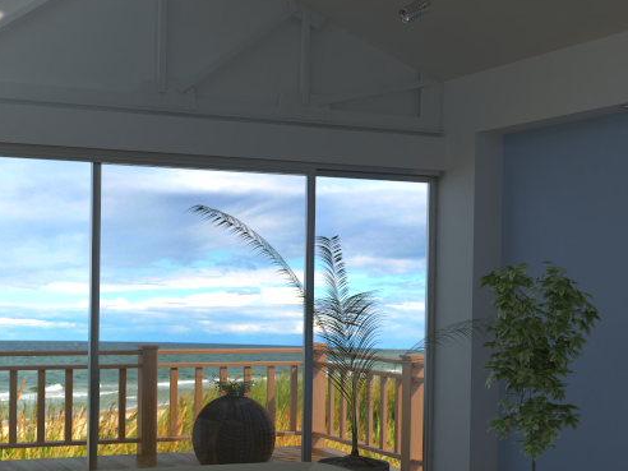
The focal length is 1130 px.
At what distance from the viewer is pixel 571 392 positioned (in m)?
6.21

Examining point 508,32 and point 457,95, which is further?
point 457,95

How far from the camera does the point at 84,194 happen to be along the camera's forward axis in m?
6.07

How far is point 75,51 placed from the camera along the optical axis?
240 inches

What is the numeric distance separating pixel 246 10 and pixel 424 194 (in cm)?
158

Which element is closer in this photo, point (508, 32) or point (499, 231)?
point (508, 32)

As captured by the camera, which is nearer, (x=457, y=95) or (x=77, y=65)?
(x=77, y=65)

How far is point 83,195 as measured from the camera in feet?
19.9

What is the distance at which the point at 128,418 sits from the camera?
6.14m

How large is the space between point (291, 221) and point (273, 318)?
0.58 meters

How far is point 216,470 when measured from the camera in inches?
152

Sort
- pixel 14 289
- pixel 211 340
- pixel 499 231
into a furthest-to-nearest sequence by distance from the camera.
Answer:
pixel 499 231, pixel 211 340, pixel 14 289

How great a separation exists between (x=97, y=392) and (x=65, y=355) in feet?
0.89

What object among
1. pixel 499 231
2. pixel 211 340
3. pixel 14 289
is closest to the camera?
pixel 14 289

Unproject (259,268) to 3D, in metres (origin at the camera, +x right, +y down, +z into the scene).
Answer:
(-0.31, 0.19, 6.52)

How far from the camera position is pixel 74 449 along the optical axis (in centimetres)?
599

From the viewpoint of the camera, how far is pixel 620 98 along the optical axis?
567cm

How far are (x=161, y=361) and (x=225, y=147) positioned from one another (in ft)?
4.11

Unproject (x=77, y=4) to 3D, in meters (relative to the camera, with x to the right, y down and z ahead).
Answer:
(-1.28, -1.24, 6.11)

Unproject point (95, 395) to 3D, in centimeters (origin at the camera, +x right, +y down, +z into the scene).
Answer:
(-119, 86, 605)

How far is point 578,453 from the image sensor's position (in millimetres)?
6132

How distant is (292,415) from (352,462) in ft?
2.91

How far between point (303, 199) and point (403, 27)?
44.6 inches
